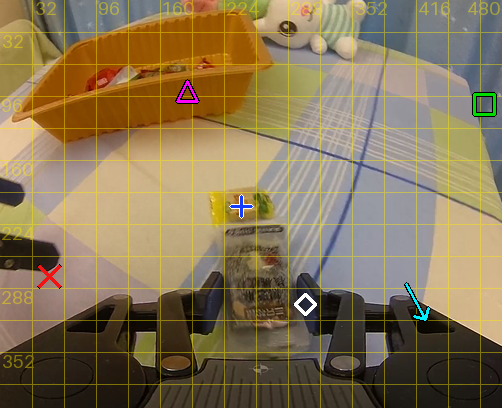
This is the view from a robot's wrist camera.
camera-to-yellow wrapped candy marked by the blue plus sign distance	20 centimeters
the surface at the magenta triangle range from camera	25 centimeters
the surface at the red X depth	18 centimeters
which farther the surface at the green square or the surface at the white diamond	the surface at the green square
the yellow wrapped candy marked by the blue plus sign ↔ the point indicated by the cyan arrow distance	15 centimeters
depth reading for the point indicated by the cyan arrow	7 centimeters
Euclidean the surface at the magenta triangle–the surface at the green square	71 centimeters
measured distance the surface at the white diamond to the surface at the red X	19 centimeters
